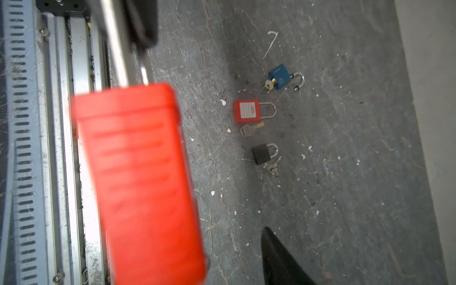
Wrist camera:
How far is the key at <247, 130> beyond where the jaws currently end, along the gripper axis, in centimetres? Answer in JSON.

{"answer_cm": 22.8}

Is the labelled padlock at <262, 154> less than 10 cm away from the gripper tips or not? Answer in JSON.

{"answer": false}

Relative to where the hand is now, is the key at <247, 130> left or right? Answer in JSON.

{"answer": "right"}

